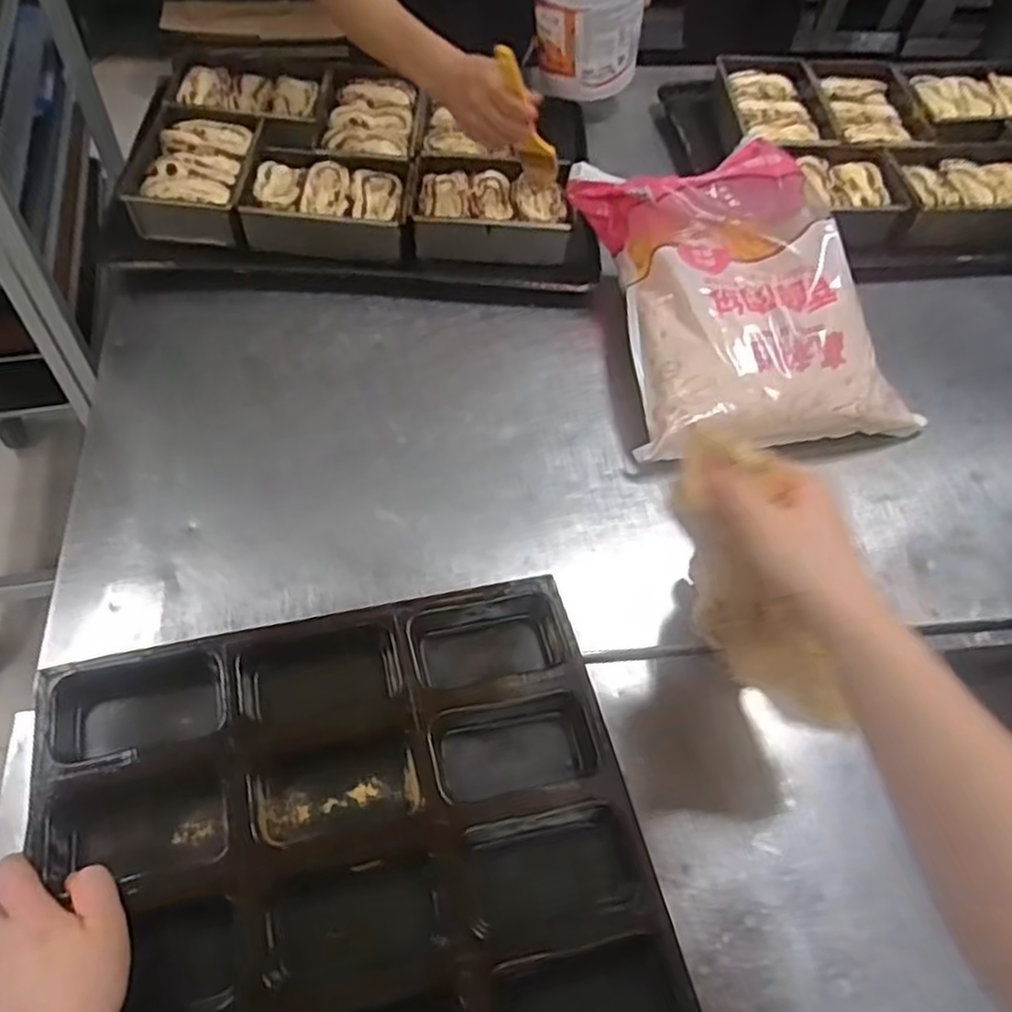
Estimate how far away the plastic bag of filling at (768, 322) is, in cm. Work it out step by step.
Edges: (752, 140), (829, 440)
Real span ≈ 33.3 cm
Span in pixels = sqrt((829 - 752)^2 + (440 - 140)^2) = 310 px
Focal length ≈ 730 px
Depth = focal length * real span / span in pixels = 730 * 33.3 / 310 = 78.4 cm
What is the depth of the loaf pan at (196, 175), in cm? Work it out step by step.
Edges: (121, 195), (239, 195)
Real span ≈ 14.5 cm
Span in pixels = 239 - 121 = 118 px
Depth = focal length * real span / span in pixels = 730 * 14.5 / 118 = 89.7 cm
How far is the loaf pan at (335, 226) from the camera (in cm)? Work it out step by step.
Edges: (238, 204), (408, 222)
Real span ≈ 20.8 cm
Span in pixels = sqrt((408 - 238)^2 + (222 - 204)^2) = 171 px
Depth = focal length * real span / span in pixels = 730 * 20.8 / 171 = 88.8 cm
